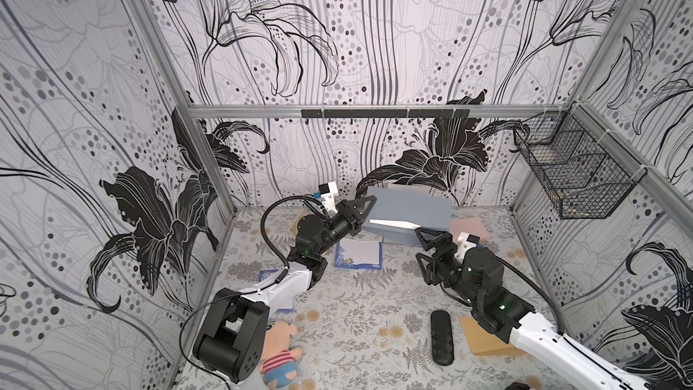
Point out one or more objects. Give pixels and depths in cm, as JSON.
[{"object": "pig plush toy", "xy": [277, 367], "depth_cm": 78.1}, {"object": "black remote control", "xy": [440, 319], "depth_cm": 90.7}, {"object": "black wire basket", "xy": [575, 160], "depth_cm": 91.2}]
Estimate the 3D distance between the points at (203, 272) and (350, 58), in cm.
85.5
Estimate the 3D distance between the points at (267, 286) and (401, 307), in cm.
52.8
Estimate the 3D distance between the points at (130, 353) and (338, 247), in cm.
65.0
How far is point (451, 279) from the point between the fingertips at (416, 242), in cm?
14.6
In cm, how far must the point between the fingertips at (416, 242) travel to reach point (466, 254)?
18.6
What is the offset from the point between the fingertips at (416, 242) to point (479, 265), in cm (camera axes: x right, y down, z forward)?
7.7, 3.7, -19.8
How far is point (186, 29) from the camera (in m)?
0.78
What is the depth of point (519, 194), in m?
1.20
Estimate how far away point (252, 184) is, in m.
1.18
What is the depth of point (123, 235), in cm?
70.3
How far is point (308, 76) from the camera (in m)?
0.87
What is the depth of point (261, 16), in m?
0.76
